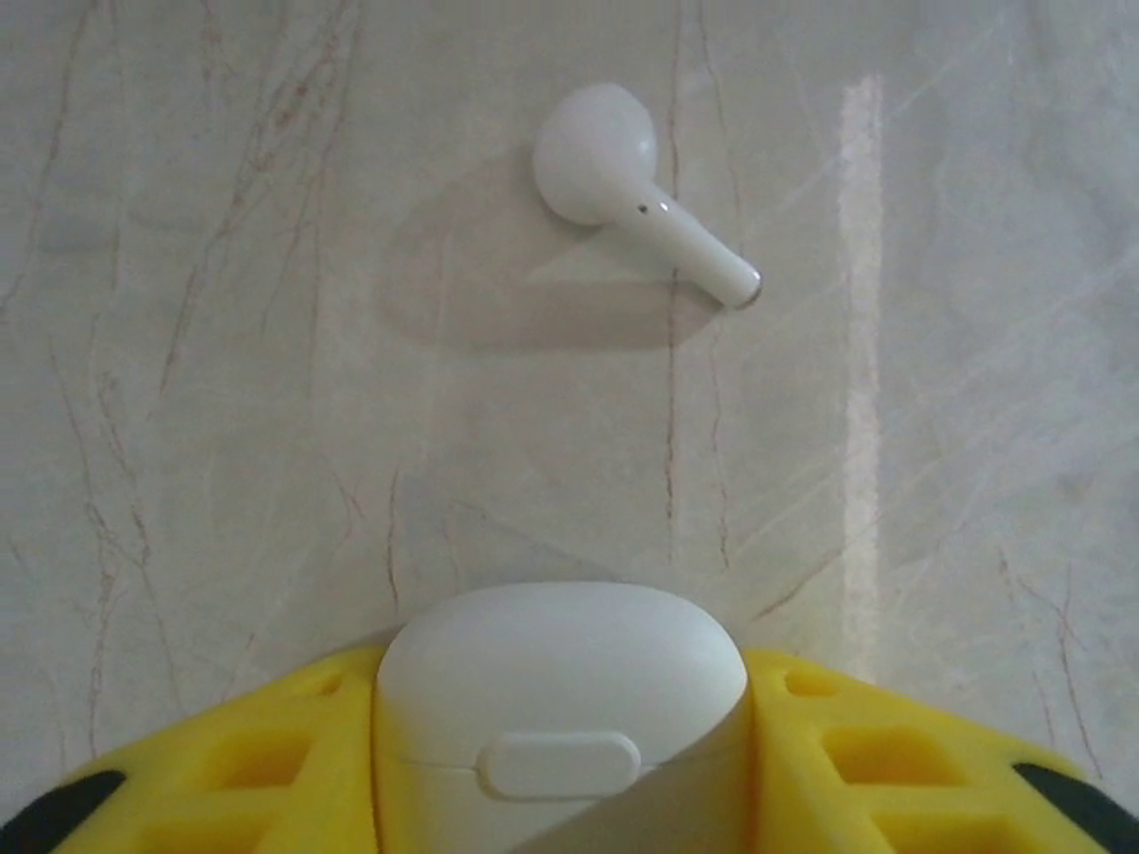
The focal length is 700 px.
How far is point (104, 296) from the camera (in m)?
0.094
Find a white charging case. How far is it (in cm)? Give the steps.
Position in the image: (556, 716)
Opposite edges: (376, 717), (750, 717)
Span in the image = 750 - 376 = 374 px
Physical span ≈ 4.1 cm
Depth = focal length * physical span / span in the image = 700 * 4.1 / 374 = 7.7 cm
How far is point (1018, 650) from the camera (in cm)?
9.4
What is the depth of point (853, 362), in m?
0.092
